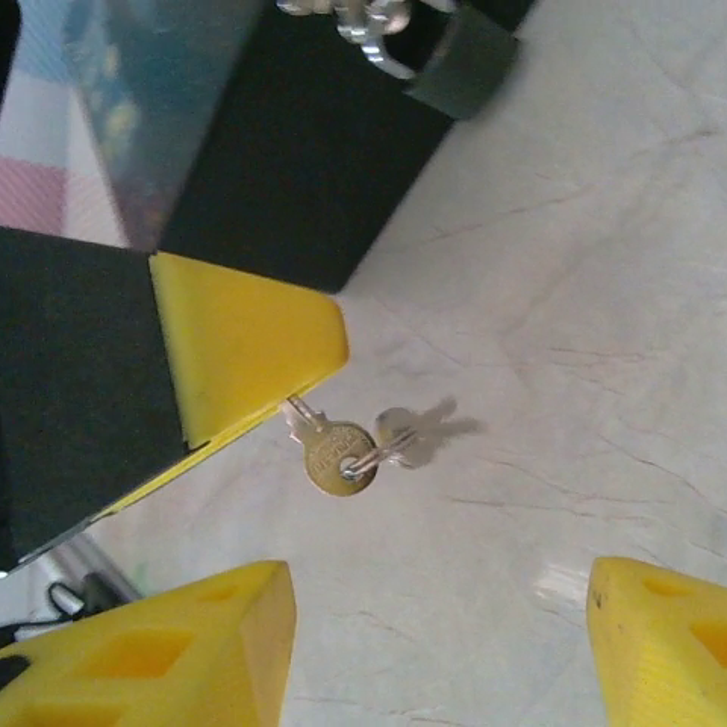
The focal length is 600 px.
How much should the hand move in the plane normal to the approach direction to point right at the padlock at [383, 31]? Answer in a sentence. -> It's 0.015 m left and 0.084 m up in the gripper's frame.
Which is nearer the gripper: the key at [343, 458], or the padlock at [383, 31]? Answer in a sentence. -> The key is the nearer one.
